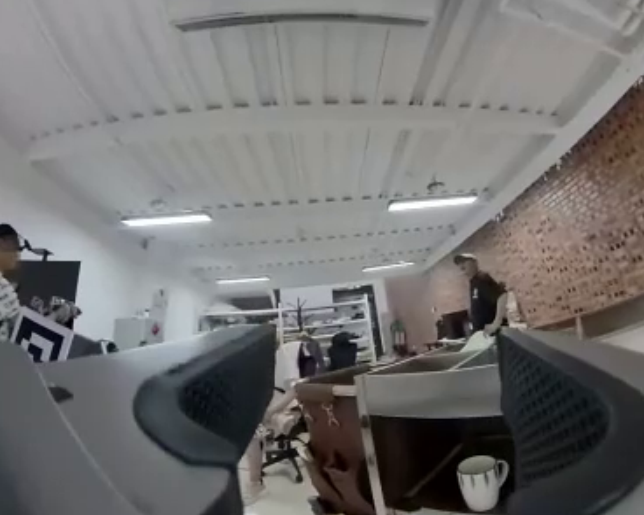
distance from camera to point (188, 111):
6.6 feet
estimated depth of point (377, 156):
8.8 feet
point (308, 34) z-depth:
4.5 feet
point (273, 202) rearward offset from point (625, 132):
8.0 feet
